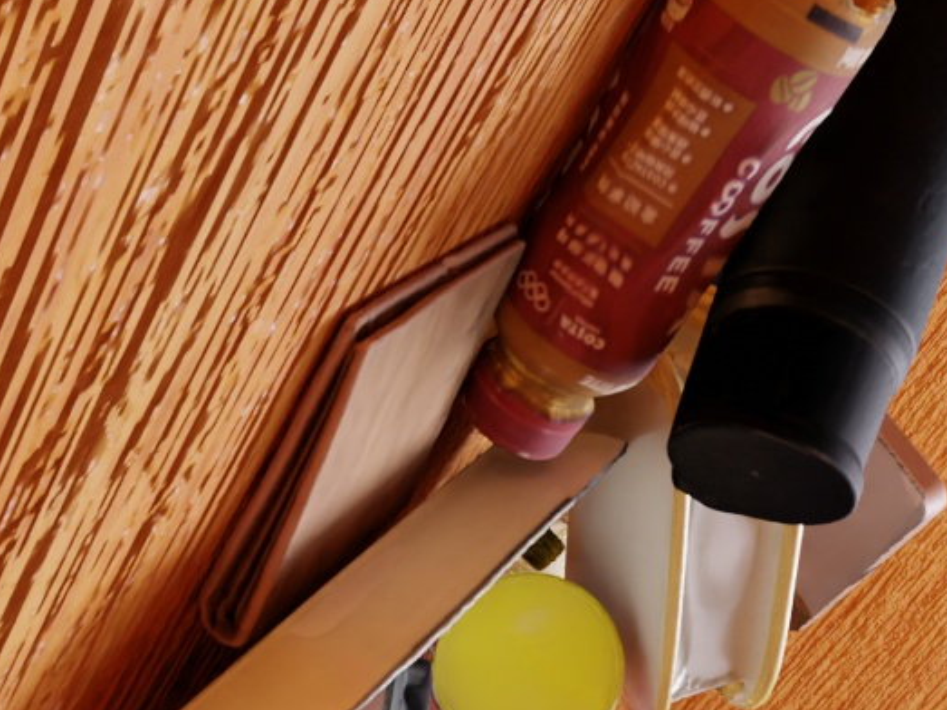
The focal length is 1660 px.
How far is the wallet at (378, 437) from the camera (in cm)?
48.3
